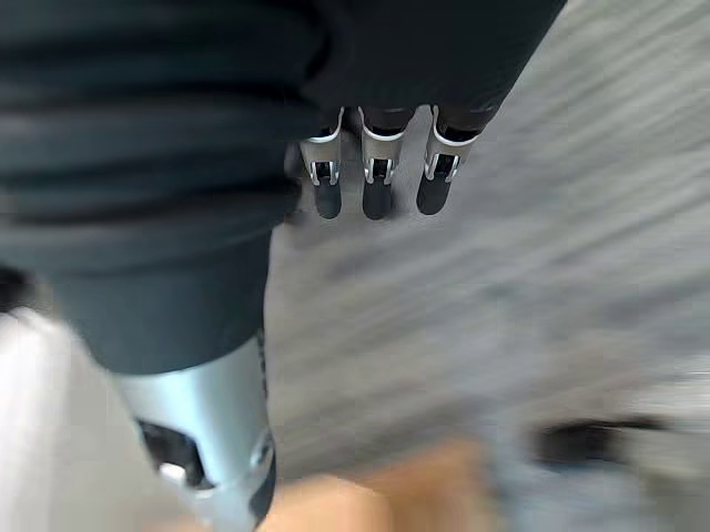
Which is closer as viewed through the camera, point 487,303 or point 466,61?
point 466,61

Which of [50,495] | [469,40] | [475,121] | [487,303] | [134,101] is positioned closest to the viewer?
[134,101]

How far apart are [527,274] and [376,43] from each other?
1.983ft

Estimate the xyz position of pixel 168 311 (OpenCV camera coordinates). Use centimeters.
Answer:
(-3.2, 0.6, 6.1)

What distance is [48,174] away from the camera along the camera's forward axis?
0.048 meters

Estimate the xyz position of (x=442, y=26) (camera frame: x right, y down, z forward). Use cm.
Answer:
(1.8, -4.8, 6.4)

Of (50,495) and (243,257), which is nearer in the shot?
(243,257)

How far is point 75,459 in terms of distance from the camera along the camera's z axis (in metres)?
0.843

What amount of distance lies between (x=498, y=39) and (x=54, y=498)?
1.261 metres

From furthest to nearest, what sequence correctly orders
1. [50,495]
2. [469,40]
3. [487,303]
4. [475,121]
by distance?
[50,495], [487,303], [475,121], [469,40]

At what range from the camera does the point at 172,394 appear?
0.229ft

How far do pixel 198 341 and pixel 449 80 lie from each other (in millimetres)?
79

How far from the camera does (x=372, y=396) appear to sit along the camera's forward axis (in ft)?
2.122

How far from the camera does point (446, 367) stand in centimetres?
60.4

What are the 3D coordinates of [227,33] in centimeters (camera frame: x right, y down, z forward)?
(-1.7, -3.5, 4.8)

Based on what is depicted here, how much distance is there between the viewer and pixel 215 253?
6.0 cm

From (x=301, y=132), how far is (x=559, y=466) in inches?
25.32

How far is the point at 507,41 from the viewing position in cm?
7.0

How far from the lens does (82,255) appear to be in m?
0.051

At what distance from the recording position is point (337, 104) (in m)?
0.076

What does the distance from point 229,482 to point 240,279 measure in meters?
0.047

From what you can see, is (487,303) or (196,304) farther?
(487,303)
